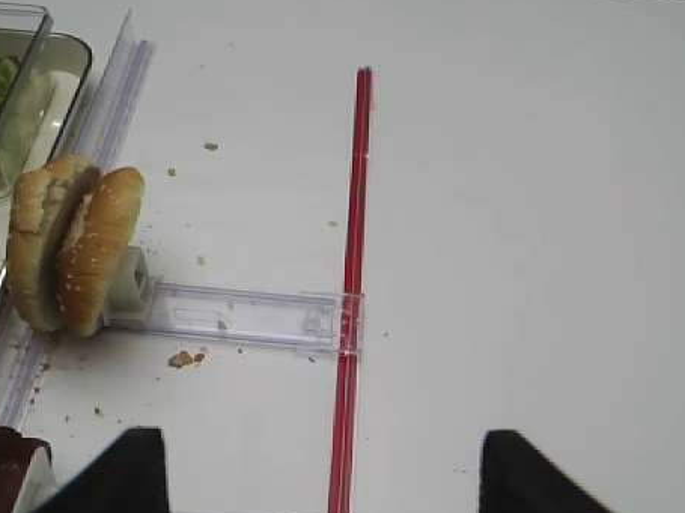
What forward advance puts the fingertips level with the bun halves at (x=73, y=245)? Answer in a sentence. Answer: Ignoring sideways offset, the bun halves at (x=73, y=245) is ahead of the fingertips along the approach axis by 22.3 centimeters.
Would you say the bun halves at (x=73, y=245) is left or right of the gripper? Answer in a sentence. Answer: Relative to the end effector, the bun halves at (x=73, y=245) falls on the left.
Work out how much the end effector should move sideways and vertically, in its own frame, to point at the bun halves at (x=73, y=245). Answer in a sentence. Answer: To line the gripper up with the bun halves at (x=73, y=245) in its own frame, it should move 11.4 centimeters left and 3.5 centimeters down.
